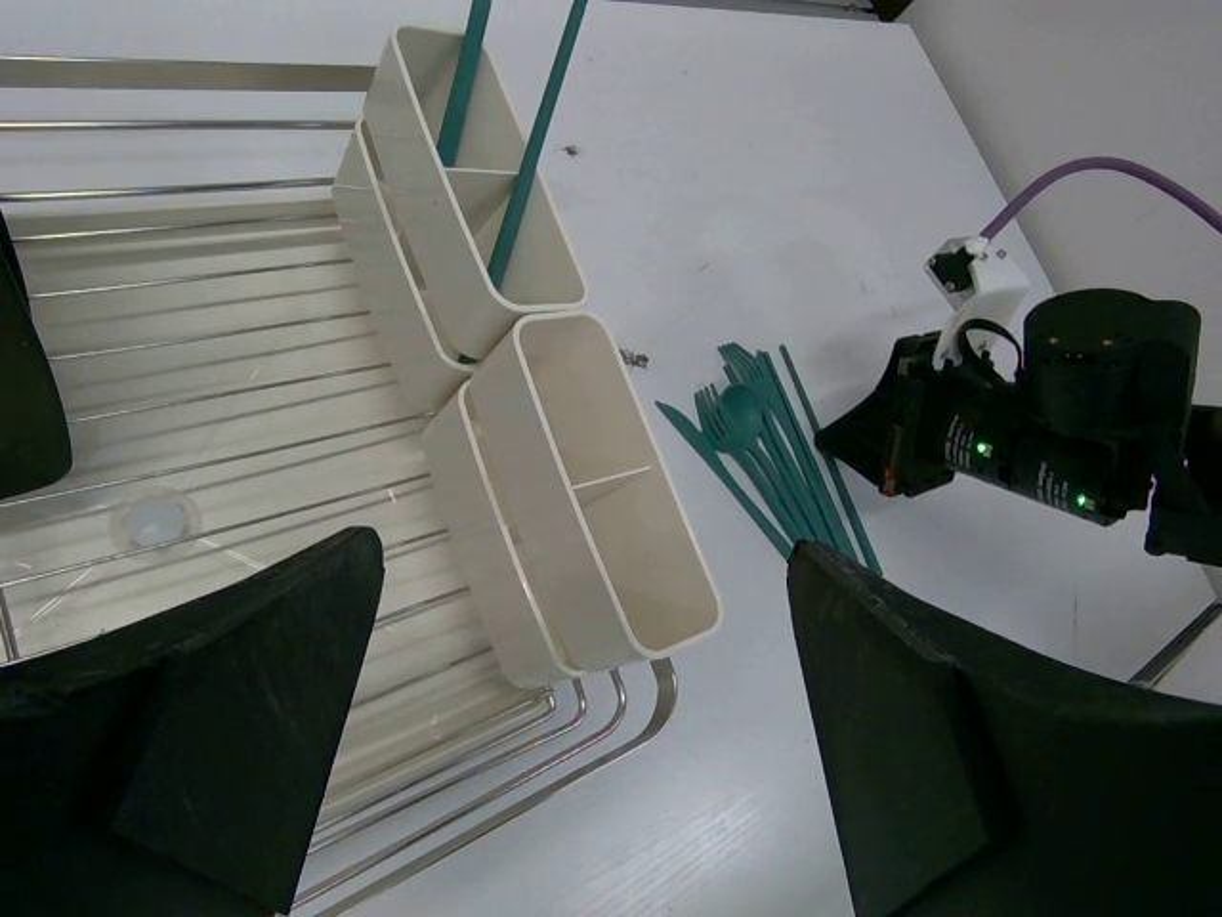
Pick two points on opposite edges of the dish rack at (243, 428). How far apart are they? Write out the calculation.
Physical size ≈ 37.1 cm
Edge pixels: (38, 58), (438, 860)
Apparent size = √((438 − 38)² + (860 − 58)²) = 896 px
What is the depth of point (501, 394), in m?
0.27
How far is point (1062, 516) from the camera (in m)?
0.67
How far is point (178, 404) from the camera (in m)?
0.35
